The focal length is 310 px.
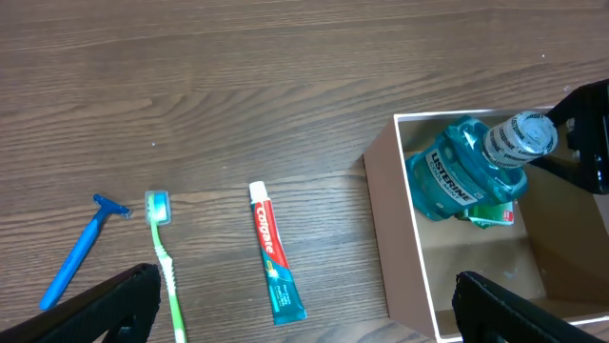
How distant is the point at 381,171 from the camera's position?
0.312 m

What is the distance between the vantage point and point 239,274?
12.59 inches

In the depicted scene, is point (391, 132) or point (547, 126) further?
point (391, 132)

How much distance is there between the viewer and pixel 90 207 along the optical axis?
1.070ft

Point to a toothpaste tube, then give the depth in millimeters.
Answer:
[276,252], 310 millimeters

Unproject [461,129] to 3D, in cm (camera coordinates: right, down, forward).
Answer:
(12.6, -3.5, 24.9)

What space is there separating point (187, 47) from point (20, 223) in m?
0.268

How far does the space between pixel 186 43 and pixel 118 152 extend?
0.534ft

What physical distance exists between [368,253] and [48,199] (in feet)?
1.141

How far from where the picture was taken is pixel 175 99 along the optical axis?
1.217ft

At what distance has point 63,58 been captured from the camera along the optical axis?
37.4 cm

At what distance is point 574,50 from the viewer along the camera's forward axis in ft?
1.476

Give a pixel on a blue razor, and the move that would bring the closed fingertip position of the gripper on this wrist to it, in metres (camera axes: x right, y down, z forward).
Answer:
[81,250], offset (-0.220, 0.043, 0.207)

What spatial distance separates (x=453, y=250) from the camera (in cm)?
34.6

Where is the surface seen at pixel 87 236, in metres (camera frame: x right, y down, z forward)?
(-0.217, 0.064, 0.304)

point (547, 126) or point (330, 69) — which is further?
point (330, 69)

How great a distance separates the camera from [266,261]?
1.018 ft

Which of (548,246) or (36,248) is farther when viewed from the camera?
(548,246)

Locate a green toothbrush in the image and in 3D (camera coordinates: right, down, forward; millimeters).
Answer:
(164, 257), at (-144, 87, 313)

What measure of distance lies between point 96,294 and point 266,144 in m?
0.300
